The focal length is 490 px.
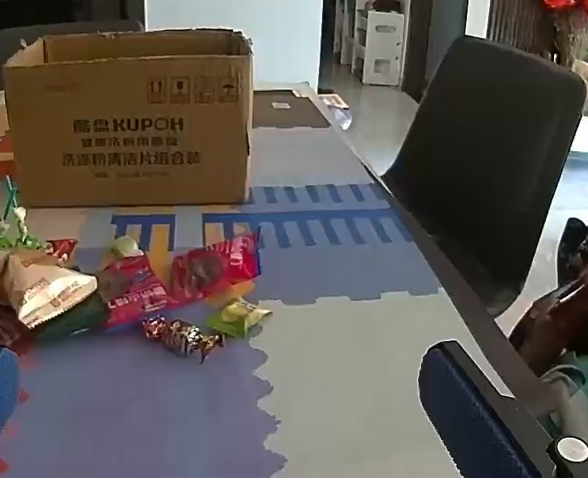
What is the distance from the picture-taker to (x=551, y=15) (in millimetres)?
2334

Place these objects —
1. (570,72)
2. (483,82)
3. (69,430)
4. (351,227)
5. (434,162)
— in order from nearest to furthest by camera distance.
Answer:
(69,430) → (351,227) → (570,72) → (483,82) → (434,162)

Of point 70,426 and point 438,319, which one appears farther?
point 438,319

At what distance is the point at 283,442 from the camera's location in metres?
0.261

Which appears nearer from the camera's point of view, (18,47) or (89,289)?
(89,289)

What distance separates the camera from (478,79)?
845mm

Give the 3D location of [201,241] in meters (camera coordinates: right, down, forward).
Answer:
(-0.082, 0.003, 0.427)

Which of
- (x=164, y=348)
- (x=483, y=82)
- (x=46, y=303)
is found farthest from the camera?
(x=483, y=82)

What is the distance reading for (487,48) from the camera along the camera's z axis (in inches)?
33.13

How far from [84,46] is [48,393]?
0.401m

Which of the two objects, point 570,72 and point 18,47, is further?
point 18,47

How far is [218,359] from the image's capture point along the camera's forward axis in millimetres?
312

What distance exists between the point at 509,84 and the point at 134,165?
67.1 centimetres

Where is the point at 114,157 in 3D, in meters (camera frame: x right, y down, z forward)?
(-0.167, -0.076, 0.430)

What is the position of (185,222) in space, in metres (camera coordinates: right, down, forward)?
(-0.101, -0.015, 0.450)

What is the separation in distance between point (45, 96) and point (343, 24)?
13.505ft

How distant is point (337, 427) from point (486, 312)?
0.167 m

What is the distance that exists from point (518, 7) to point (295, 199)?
2.524m

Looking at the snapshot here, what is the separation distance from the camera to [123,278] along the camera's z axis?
1.151ft

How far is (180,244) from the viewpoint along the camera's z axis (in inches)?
16.47

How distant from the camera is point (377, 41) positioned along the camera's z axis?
357.3 cm

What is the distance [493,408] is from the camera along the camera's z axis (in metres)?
0.083

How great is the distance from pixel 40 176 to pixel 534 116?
730mm
